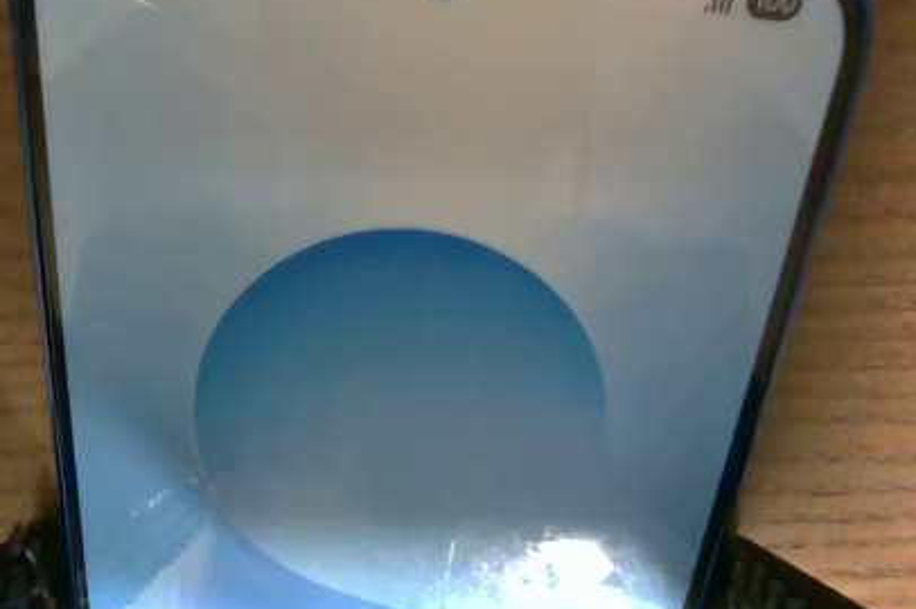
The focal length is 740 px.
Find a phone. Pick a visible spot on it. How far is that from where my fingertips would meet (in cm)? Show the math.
Where the fingertips would meet: at (377, 577), depth ≈ 9.5 cm
Phone: at (436, 145), depth ≈ 7.3 cm
Ahead = object depth - fingertip depth = 7.3 - 9.5 = -2.2 cm
Right of the fingertips ≈ 0.6 cm
Down from the fingertips ≈ -5.1 cm
Straight-line distance = √(ahead² + right² + down²) = √((-2.2)² + 0.6² + (-5.1)²) = 5.6 cm
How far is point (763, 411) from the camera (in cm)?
8.6
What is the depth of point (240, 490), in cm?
8.7
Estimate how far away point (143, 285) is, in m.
0.079
